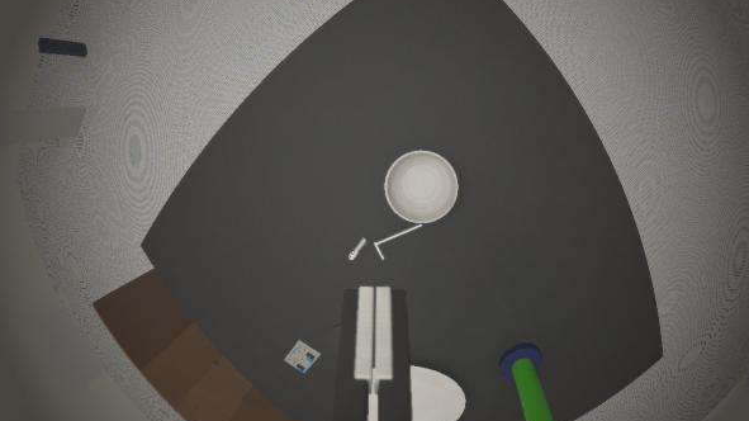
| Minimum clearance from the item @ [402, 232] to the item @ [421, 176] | 0.9 inches |
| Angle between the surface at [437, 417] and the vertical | 70° |
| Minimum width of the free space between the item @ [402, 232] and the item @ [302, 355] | 10.2 inches |
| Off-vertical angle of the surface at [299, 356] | 90° |
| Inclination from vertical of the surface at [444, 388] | 70° |
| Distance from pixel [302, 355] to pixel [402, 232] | 13.9 inches |
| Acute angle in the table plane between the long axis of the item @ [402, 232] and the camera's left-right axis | 26° |
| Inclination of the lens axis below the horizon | 74° |
